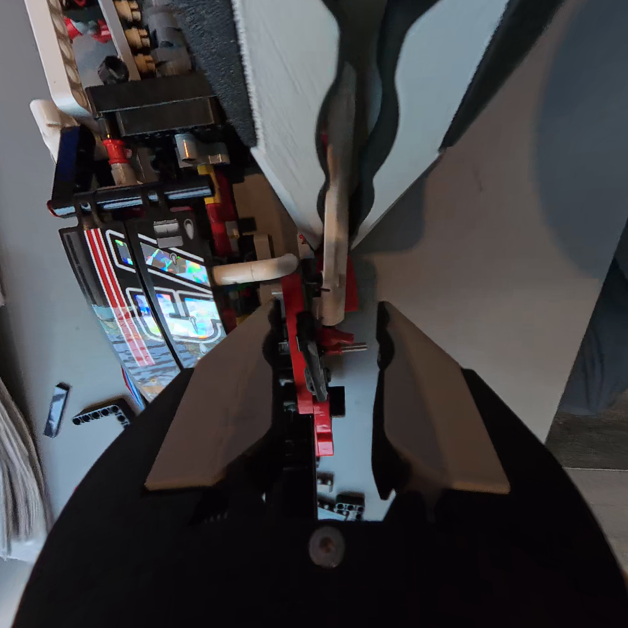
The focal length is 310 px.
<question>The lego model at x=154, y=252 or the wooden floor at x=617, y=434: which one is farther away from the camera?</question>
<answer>the wooden floor</answer>
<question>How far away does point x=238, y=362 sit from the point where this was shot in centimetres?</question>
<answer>approximately 9.6cm</answer>
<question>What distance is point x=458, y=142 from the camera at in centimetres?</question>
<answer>approximately 15.7cm</answer>
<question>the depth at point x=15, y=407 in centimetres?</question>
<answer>approximately 22.1cm</answer>
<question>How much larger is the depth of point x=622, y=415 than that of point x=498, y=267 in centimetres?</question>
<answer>approximately 74.2cm</answer>
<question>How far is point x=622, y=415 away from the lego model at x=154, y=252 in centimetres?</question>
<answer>approximately 136.7cm</answer>
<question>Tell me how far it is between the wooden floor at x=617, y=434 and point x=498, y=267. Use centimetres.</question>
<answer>approximately 125.8cm</answer>
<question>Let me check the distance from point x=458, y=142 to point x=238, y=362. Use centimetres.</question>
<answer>approximately 15.3cm</answer>
